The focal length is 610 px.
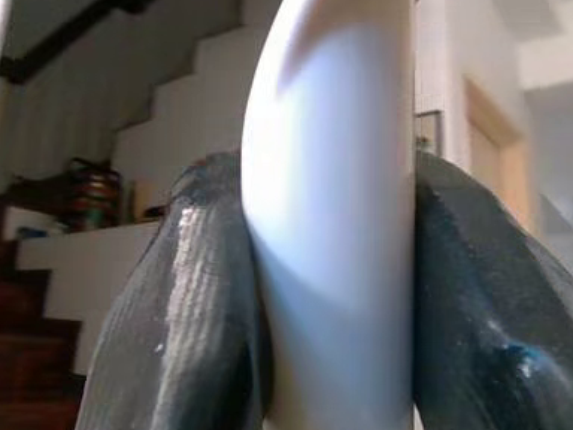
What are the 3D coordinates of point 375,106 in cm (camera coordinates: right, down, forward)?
(1.0, -1.2, 6.6)

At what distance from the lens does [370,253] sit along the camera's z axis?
69 millimetres

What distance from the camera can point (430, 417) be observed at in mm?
72

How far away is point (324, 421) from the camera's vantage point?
7.5cm

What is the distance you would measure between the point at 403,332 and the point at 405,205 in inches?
0.60

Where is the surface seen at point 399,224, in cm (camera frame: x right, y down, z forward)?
(1.3, 0.1, 7.0)

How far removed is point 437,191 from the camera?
0.074m

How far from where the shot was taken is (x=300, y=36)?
63 millimetres

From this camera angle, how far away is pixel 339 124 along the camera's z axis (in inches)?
2.59

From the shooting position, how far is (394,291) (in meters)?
0.071

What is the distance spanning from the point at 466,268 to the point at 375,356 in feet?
0.050

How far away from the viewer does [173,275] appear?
0.060 metres

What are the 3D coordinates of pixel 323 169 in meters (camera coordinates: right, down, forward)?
(0.004, -0.005, 0.067)

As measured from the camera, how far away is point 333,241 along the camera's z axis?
2.67 inches

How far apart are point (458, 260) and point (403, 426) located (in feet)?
0.080
